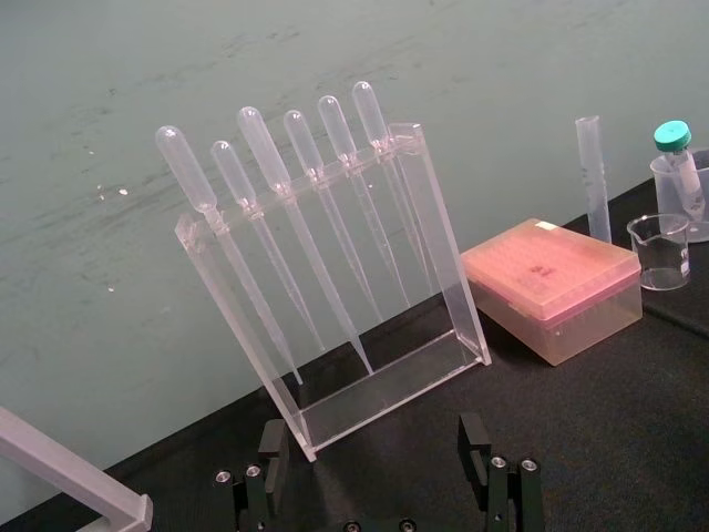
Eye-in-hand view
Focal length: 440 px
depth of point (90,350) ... 58 cm.
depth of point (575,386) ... 28 cm.
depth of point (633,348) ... 29 cm.
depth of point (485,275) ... 34 cm.
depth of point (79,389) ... 59 cm.
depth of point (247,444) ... 36 cm.
